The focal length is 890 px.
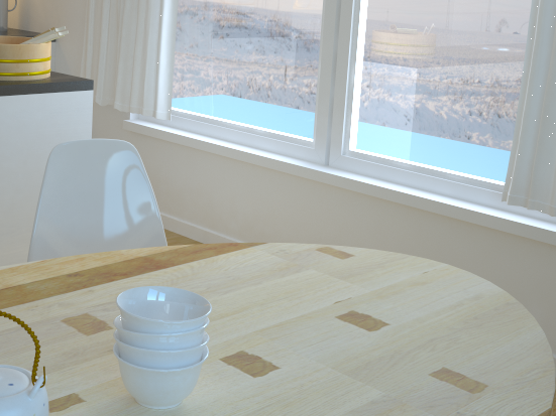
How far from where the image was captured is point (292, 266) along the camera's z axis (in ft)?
7.01

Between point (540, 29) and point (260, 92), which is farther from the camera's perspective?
point (260, 92)

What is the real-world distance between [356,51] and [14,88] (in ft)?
5.01

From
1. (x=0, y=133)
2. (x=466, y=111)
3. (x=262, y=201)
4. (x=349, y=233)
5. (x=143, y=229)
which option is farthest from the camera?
(x=262, y=201)

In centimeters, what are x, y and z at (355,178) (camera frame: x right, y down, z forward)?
(33, -13, 390)

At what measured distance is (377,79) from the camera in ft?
12.7

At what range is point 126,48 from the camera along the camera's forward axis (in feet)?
15.3

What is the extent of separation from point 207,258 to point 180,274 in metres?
0.14

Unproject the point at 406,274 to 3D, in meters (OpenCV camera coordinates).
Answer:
(0.30, 0.15, 2.15)

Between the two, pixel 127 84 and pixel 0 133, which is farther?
pixel 127 84

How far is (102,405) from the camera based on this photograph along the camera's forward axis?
1.42 meters

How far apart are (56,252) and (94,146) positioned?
1.05 feet

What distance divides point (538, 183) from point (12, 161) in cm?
189

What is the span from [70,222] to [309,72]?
74.6 inches

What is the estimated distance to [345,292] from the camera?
1997 millimetres

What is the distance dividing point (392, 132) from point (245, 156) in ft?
2.52

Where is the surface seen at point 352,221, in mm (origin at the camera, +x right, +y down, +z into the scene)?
(323, 53, 3981)

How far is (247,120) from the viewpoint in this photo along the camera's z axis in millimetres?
4449

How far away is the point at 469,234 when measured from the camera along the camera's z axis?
360 cm

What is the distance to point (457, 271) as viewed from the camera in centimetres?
220

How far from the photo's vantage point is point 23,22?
554 cm

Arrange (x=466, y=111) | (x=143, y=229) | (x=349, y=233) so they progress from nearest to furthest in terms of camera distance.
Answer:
1. (x=143, y=229)
2. (x=466, y=111)
3. (x=349, y=233)

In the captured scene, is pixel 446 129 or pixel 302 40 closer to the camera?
pixel 446 129
